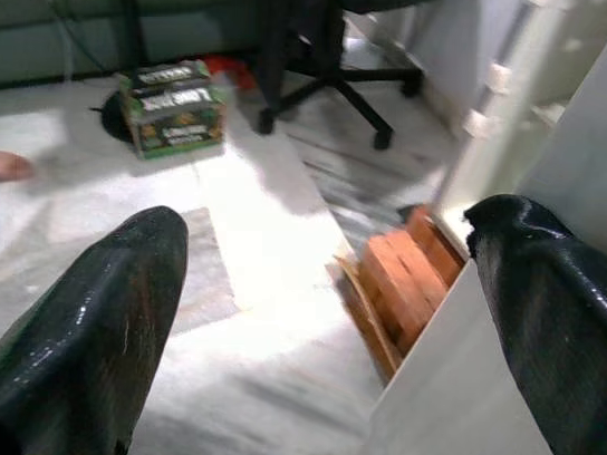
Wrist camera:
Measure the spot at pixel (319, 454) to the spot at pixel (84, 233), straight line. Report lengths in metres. The distance is about 0.682m.
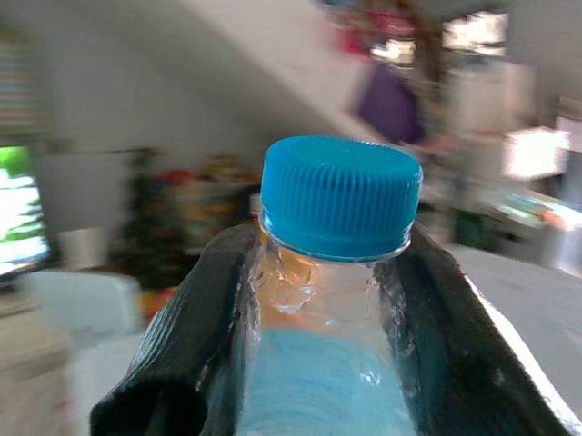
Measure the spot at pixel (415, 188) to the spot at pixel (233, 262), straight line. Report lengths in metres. The distance is about 0.037m.
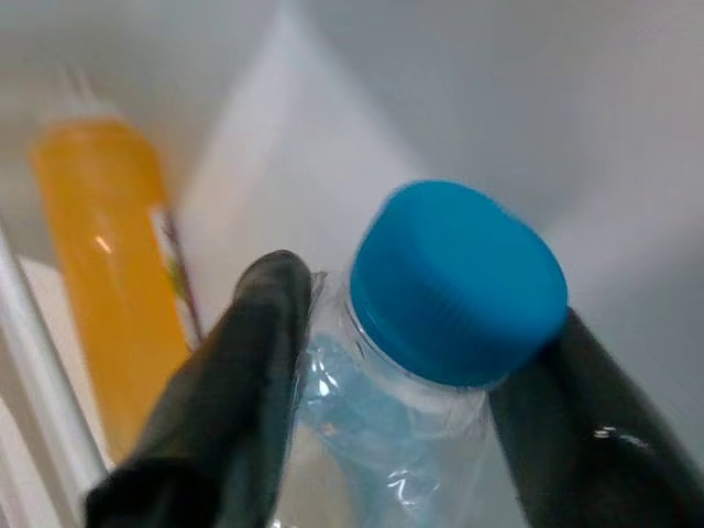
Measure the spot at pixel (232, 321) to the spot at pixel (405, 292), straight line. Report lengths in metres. The distance is about 0.026m.
